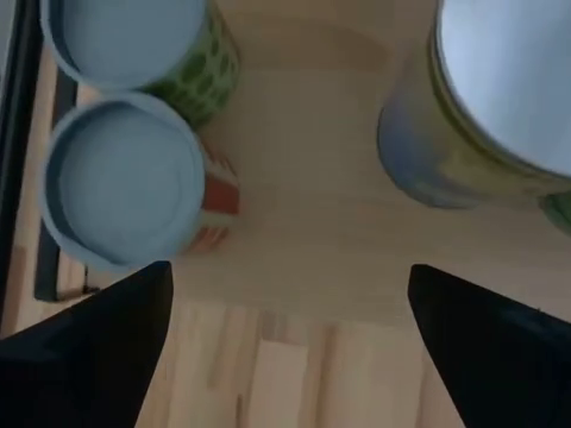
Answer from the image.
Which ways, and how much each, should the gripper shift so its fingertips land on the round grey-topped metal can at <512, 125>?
43 mm to the right, 46 mm up and 12 mm back to reach the round grey-topped metal can at <512, 125>.
